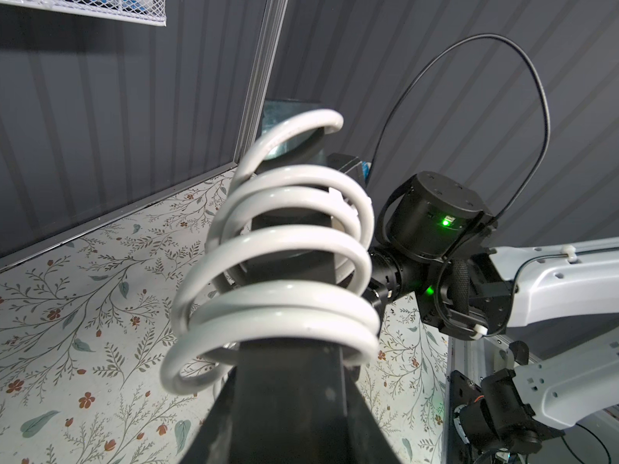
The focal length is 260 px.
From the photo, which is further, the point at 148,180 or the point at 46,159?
the point at 148,180

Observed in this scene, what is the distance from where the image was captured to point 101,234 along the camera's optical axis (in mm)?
456

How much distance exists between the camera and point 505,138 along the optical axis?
0.545m

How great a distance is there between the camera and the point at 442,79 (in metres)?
0.545

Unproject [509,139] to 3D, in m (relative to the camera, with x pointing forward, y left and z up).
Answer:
(0.543, -0.386, 0.170)

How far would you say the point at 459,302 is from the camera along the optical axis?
26.4cm

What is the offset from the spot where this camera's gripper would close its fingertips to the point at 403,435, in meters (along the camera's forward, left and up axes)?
(0.346, -0.159, -0.261)

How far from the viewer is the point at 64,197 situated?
41.9 cm

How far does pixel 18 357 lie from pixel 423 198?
19.88 inches

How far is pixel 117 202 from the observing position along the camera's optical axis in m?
0.521

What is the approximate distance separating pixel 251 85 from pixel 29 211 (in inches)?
21.59

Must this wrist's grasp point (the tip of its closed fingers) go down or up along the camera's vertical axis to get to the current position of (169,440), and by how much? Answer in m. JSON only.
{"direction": "down", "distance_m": 0.195}

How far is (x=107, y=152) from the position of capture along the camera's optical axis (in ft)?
1.464

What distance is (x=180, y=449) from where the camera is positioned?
0.193 feet

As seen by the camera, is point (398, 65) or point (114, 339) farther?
point (398, 65)

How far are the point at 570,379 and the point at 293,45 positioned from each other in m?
0.754

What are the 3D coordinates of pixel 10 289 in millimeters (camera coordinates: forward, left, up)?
(342, 438, -79)

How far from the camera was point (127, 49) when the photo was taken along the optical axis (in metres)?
0.388

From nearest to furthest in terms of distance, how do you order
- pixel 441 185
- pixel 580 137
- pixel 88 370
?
pixel 441 185
pixel 88 370
pixel 580 137

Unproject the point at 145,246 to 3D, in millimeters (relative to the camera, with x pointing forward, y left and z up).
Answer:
(476, 318, -26)

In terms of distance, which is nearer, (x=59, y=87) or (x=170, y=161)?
(x=59, y=87)

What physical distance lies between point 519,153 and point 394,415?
1.695 feet

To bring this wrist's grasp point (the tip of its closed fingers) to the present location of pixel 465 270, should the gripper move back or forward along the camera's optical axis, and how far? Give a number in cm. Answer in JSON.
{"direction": "forward", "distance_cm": 17.0}

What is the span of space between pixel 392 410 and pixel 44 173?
26.75 inches

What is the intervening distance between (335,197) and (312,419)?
62 millimetres

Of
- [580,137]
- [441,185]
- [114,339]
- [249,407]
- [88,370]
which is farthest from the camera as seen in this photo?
[580,137]

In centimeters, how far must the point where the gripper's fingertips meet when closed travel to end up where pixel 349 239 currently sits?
5.3
